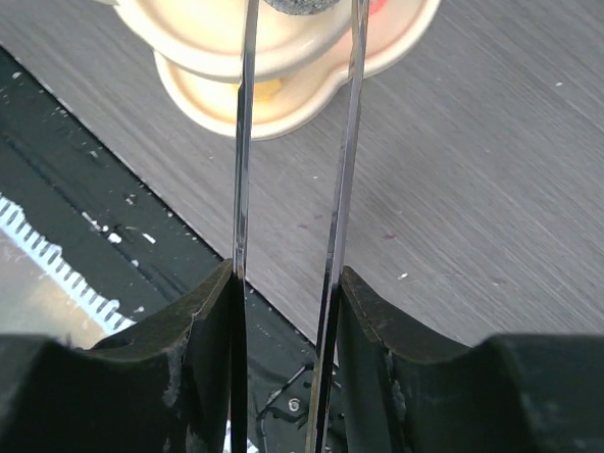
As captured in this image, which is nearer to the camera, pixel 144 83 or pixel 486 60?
pixel 486 60

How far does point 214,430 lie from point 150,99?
1.050 ft

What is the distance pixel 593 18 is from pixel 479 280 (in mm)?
218

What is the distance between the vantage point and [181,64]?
20.6 centimetres

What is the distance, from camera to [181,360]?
0.066m

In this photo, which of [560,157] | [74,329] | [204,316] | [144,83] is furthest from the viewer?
[74,329]

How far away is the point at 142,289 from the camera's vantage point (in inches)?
14.18

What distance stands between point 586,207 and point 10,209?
502 millimetres

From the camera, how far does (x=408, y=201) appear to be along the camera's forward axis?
1.088 feet

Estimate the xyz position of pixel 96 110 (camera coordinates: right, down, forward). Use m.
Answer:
(-0.186, -0.105, 0.354)

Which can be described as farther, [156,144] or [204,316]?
[156,144]

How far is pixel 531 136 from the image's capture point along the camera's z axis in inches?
12.49

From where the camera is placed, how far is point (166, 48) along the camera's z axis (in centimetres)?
20.4

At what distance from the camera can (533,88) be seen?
0.314 meters

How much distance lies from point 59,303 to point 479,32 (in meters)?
0.437

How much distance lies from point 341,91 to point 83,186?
24.7 centimetres

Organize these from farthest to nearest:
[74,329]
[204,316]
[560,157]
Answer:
1. [74,329]
2. [560,157]
3. [204,316]

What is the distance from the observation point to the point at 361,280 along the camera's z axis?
0.401 feet

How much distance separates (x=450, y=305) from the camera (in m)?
0.335

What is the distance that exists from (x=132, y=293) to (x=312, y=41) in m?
0.276

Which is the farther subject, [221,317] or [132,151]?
[132,151]

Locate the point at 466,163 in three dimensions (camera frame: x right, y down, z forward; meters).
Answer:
(0.133, -0.051, 0.324)

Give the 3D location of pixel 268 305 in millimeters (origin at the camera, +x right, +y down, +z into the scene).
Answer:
(-29, 69, 352)
